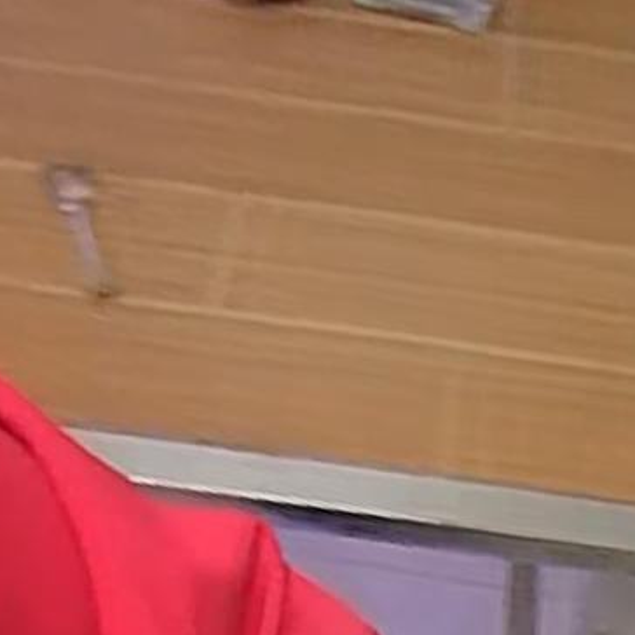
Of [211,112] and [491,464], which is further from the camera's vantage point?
[211,112]

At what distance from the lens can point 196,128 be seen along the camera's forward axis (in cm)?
91.5

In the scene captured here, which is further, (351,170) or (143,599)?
(351,170)

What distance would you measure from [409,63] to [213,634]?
0.710 metres

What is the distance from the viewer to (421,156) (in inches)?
36.13

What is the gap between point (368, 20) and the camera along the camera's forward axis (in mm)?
982

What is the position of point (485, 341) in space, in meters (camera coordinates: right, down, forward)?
(0.101, 0.014, 0.837)

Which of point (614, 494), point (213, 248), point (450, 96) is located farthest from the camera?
point (450, 96)

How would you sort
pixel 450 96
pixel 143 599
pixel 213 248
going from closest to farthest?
pixel 143 599
pixel 213 248
pixel 450 96

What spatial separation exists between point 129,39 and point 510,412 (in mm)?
378

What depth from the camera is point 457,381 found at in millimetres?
811

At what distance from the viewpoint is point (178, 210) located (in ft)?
2.879

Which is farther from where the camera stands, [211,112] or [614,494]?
[211,112]

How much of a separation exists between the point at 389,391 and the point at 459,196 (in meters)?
0.160

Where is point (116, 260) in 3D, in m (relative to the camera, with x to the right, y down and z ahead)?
(-0.121, -0.034, 0.847)

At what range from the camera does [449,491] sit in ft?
2.516

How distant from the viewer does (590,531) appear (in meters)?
0.763

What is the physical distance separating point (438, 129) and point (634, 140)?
0.421 feet

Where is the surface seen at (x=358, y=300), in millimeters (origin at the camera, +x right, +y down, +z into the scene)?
(25, -10, 849)

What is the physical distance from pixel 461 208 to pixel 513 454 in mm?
183

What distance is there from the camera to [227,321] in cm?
82.5

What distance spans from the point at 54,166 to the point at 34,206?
0.031 m

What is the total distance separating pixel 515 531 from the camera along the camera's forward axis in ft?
2.516
